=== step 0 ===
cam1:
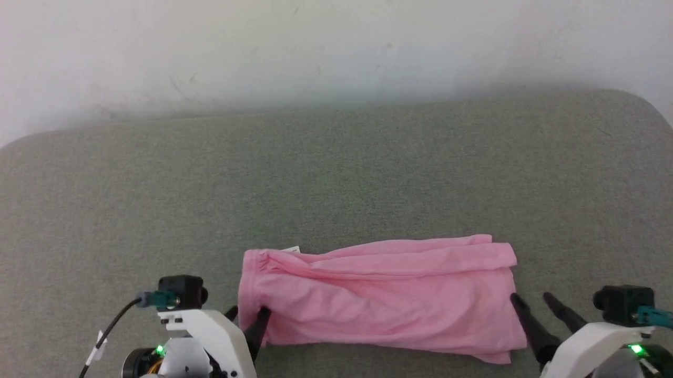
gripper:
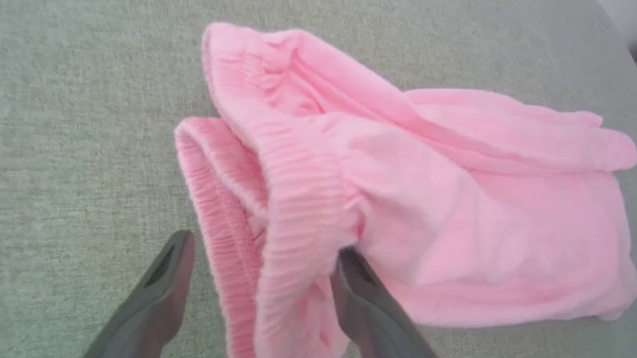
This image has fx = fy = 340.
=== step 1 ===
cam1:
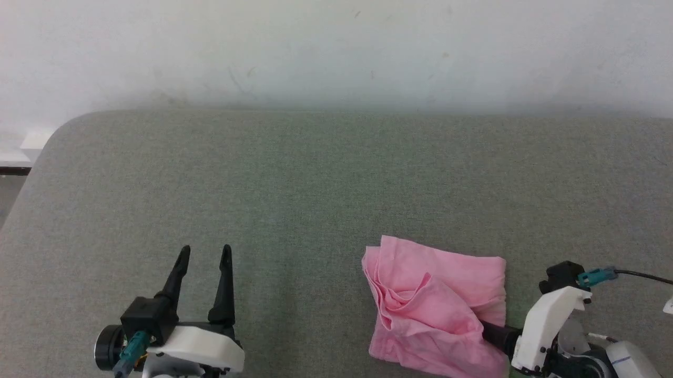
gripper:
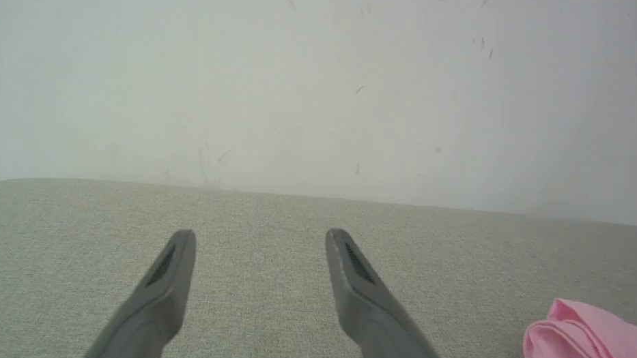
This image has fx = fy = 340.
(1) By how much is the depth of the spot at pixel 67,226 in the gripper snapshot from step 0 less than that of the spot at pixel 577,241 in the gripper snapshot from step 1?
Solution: 33.7 centimeters
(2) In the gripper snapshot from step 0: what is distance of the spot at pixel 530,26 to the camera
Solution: 33.1 centimeters
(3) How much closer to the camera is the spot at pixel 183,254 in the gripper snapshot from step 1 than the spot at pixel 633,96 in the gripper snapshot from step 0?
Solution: 32.1 centimeters
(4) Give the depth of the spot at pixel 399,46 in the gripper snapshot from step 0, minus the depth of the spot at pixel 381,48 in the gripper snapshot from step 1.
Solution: -28.7 centimeters
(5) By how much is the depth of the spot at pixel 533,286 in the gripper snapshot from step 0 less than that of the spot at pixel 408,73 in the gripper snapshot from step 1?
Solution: 34.0 centimeters
